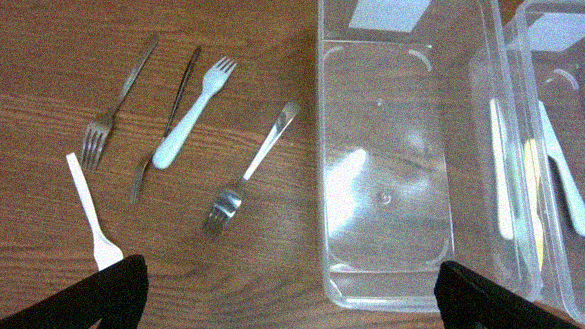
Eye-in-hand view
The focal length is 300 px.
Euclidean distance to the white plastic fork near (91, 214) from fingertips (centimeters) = 31
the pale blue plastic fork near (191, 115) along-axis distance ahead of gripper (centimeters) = 27
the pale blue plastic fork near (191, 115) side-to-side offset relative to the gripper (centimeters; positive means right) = -12
